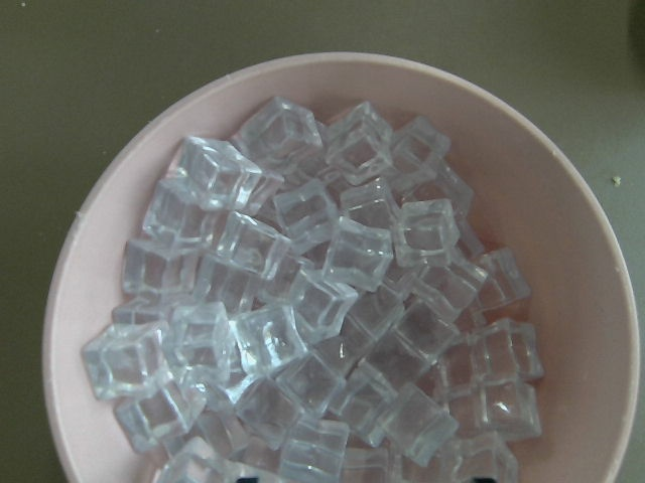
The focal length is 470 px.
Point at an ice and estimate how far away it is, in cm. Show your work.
Pixel: (359, 254)
Edge pixels: (330, 245), (389, 264)
Apparent size = sqrt((389 - 330)^2 + (264 - 245)^2) = 62 px
Real size: about 2.7 cm
Distance from the camera = focal length * real size / apparent size = 470 * 2.7 / 62 = 20.5 cm
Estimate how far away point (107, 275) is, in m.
0.17
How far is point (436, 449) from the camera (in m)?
0.19
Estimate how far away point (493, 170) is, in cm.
19.6
